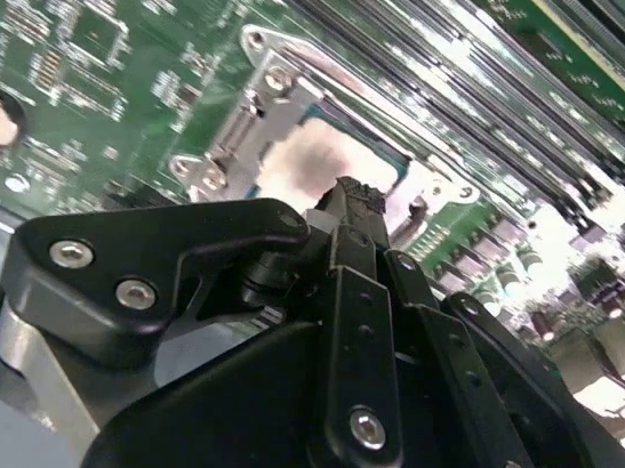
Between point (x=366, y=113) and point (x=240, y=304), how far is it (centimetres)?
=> 8.4
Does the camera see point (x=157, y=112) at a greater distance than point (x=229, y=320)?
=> yes
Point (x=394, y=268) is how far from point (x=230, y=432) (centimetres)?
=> 6.9
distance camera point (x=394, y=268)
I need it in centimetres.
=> 11.9
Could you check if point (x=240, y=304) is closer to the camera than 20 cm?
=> yes
